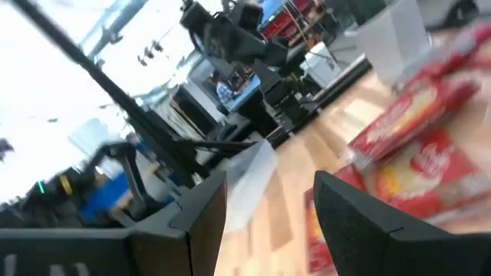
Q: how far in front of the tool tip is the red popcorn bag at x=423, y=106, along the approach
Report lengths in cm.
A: Around 24.4 centimetres.
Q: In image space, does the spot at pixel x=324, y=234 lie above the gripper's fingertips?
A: No.
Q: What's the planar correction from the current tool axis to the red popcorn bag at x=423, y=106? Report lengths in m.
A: Right by 0.235 metres and down by 0.024 metres.
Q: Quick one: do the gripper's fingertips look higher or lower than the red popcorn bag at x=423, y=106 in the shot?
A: Lower.
